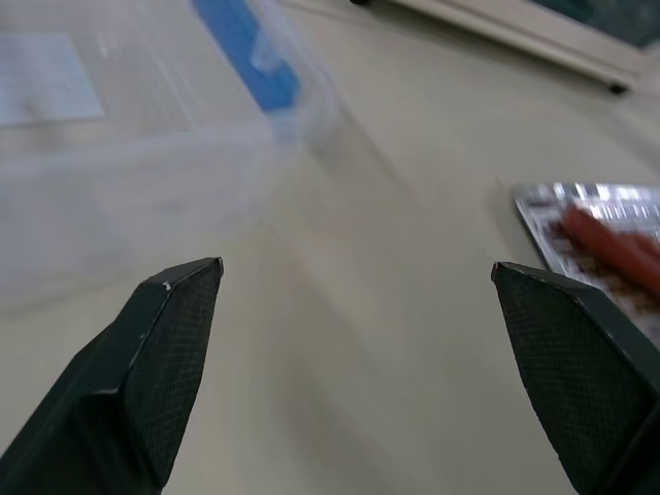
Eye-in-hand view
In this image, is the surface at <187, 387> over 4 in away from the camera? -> No
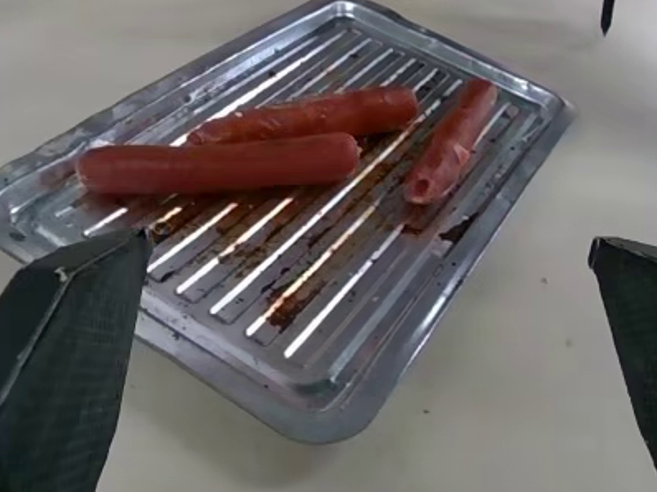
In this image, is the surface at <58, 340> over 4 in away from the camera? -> No
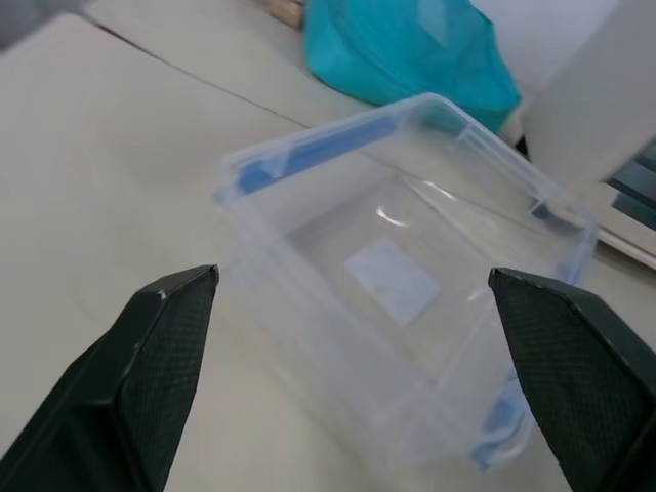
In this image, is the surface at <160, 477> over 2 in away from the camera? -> Yes
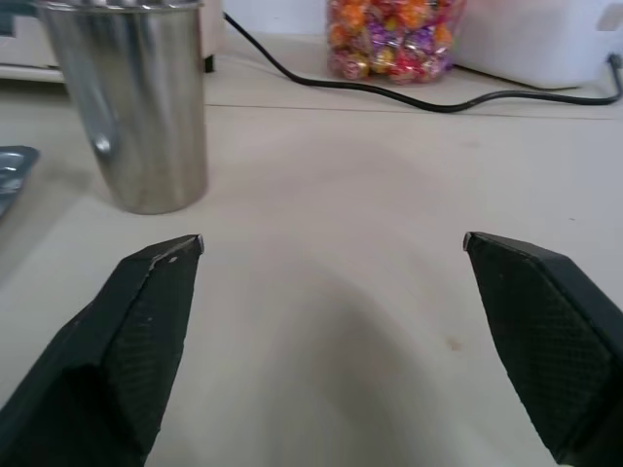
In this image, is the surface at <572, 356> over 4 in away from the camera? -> No
